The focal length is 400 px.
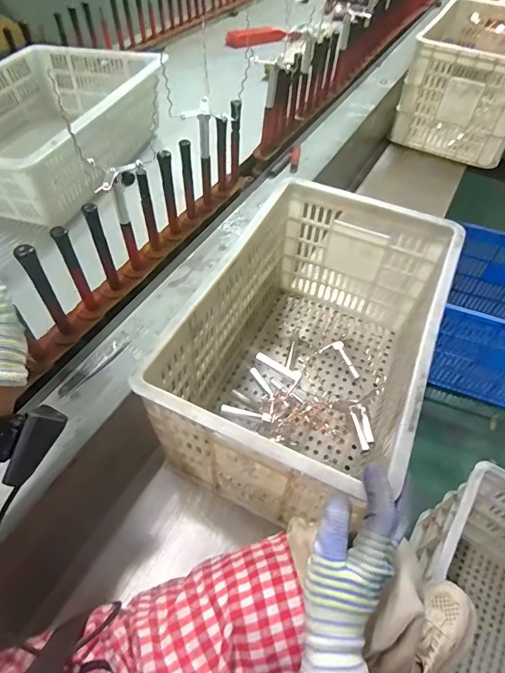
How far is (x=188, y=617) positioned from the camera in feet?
1.30

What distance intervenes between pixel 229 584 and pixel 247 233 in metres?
0.45

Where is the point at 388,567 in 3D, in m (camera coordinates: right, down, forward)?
(0.115, 0.197, 0.344)

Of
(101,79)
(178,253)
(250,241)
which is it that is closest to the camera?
(250,241)

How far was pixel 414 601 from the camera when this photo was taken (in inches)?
15.47

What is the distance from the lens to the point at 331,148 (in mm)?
960

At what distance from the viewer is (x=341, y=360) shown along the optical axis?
77.7 centimetres

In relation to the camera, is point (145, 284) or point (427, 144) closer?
point (145, 284)

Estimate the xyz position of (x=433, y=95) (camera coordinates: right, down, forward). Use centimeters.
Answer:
(54.5, -72.9, 122.0)

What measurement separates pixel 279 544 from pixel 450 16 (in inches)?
76.21

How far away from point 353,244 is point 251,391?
325mm

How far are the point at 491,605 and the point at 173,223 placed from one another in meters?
1.39

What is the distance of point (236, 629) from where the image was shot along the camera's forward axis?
14.70 inches

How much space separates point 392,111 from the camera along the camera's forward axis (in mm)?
1296

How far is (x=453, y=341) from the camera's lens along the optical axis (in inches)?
57.07

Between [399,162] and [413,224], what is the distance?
29.99 inches

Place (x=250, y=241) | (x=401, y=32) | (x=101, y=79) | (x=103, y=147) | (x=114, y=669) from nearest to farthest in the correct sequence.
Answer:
(x=114, y=669), (x=250, y=241), (x=103, y=147), (x=101, y=79), (x=401, y=32)

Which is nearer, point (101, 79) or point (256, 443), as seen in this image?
point (256, 443)

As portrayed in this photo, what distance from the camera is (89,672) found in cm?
37.6

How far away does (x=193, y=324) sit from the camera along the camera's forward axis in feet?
1.75

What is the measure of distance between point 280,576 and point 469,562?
112.6 cm

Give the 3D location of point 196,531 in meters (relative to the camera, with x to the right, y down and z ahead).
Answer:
(-0.083, 0.290, 0.600)

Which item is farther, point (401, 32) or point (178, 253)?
point (401, 32)
